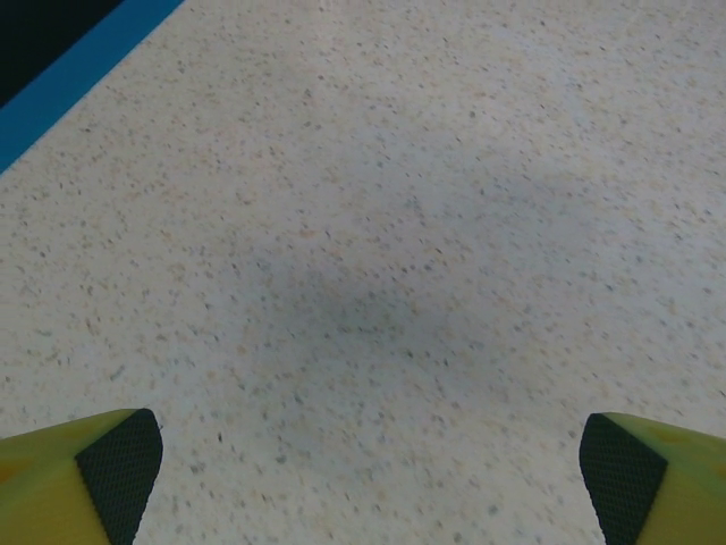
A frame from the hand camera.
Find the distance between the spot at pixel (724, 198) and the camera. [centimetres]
25.3 cm
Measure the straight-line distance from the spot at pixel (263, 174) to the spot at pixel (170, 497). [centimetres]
16.8 cm
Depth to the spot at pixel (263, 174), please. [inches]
10.0 in
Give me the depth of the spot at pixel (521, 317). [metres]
0.220 m
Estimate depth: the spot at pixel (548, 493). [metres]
0.187 m
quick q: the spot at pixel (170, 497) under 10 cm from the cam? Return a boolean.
false
